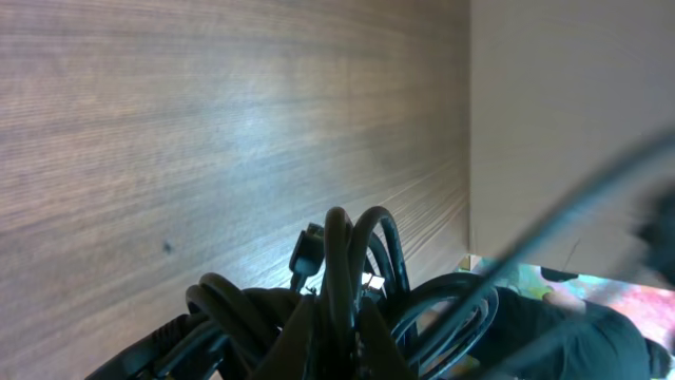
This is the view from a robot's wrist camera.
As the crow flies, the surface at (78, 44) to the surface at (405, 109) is 18in.
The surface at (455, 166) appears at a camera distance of 30in.
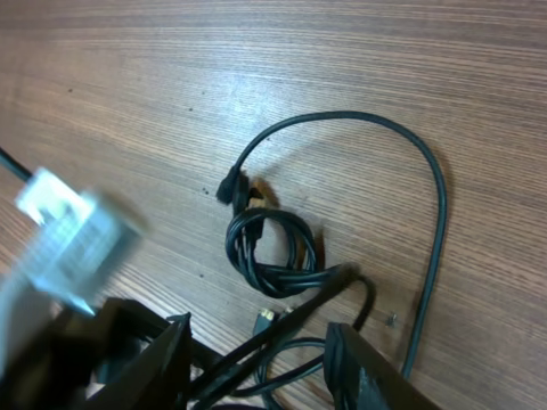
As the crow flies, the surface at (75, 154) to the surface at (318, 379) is 15in.
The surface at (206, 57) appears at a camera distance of 14in.
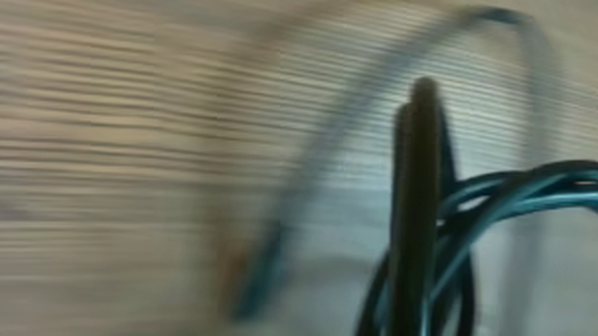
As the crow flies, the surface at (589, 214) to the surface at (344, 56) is 7in.
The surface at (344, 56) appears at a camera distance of 10in.
